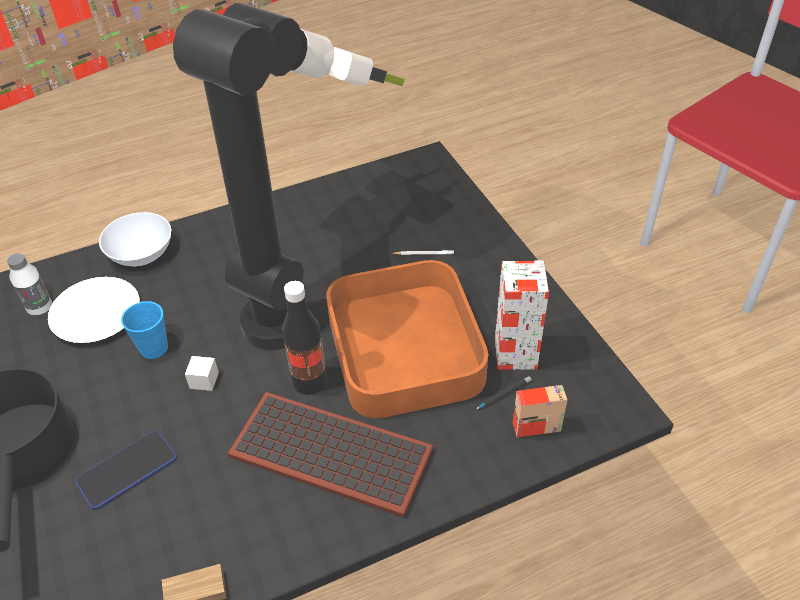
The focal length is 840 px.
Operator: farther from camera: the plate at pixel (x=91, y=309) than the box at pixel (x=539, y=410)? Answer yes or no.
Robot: Yes
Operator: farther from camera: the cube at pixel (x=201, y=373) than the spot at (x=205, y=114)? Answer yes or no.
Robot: No
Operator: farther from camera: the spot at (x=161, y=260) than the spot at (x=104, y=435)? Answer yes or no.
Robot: Yes
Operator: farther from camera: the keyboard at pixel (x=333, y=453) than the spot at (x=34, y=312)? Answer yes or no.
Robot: No
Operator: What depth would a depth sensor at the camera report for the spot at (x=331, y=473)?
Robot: 1.29 m
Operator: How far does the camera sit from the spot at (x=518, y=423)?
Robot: 1.32 m
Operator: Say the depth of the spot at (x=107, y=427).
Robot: 1.38 m
